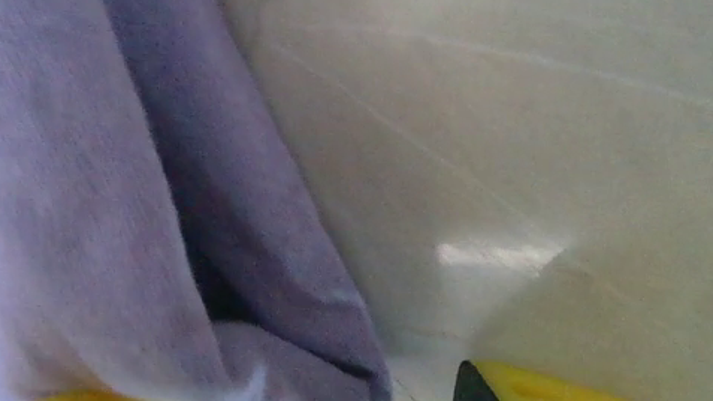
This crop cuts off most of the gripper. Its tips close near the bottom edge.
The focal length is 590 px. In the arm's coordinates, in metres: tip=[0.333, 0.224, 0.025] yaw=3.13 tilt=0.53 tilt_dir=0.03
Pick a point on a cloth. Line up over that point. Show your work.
Cloth: pixel (73, 204)
Spot straight below the gripper: (317, 394)
Error right in the image: about -0.028 m
Error up in the image: about 0.035 m
Image right, in the arm's axes = (cos(yaw), sin(yaw)) = (cos(3.13), sin(3.13)) = (-1.000, 0.012)
Image up, in the arm's axes = (-sin(yaw), cos(yaw)) = (-0.012, -1.000)
Move = error right * image right + error up * image up = -0.028 * (-1.000, 0.012) + 0.035 * (-0.012, -1.000) = (0.028, -0.035) m
Goal = tip + move = (0.333, 0.224) + (0.028, -0.035) = (0.361, 0.189) m
Distance to move = sqrt(0.028^2 + (-0.035)^2) = 0.045 m
Lined up already (within 0.02 m)? 0.045 >= 0.02, so no
